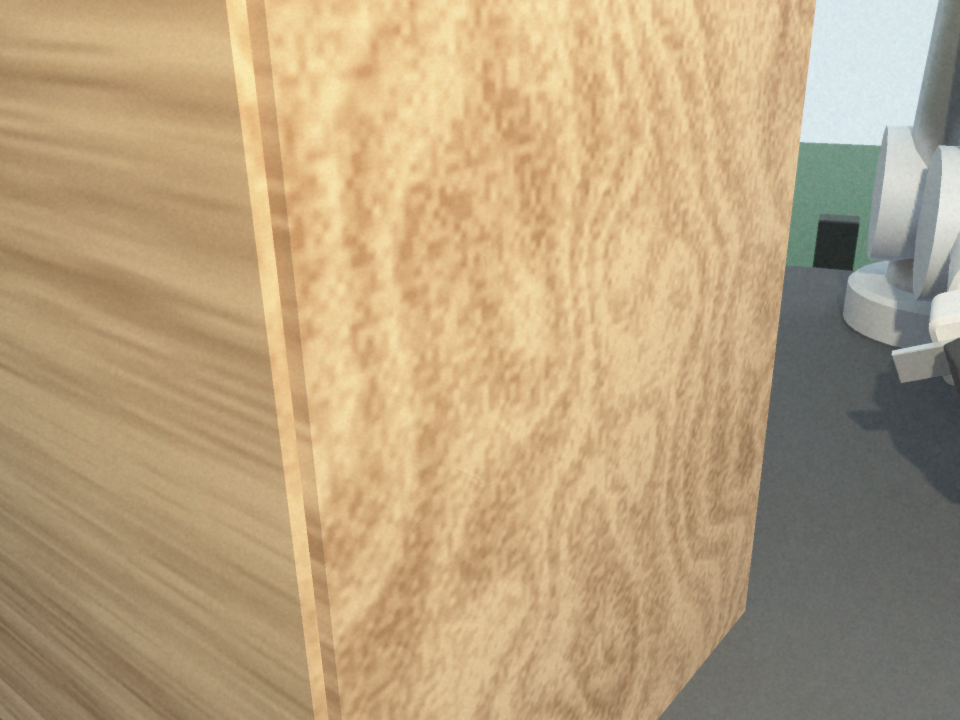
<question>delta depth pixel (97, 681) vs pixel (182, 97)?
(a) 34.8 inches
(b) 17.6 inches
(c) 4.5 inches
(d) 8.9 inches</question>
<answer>(c) 4.5 inches</answer>
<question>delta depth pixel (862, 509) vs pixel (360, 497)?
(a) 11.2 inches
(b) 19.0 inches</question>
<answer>(a) 11.2 inches</answer>
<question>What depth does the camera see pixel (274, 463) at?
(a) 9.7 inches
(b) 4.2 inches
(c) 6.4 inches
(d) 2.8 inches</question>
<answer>(c) 6.4 inches</answer>
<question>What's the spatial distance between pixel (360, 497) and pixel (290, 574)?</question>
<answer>0.8 inches</answer>
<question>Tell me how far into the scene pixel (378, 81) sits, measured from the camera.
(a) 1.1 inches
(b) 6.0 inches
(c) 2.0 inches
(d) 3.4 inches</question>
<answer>(b) 6.0 inches</answer>
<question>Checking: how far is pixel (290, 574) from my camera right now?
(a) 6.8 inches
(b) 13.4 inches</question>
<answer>(a) 6.8 inches</answer>
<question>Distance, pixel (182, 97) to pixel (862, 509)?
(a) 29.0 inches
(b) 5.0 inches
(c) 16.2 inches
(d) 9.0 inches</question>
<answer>(c) 16.2 inches</answer>
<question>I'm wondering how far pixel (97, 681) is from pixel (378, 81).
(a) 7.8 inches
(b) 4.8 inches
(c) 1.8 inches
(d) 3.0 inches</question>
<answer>(a) 7.8 inches</answer>
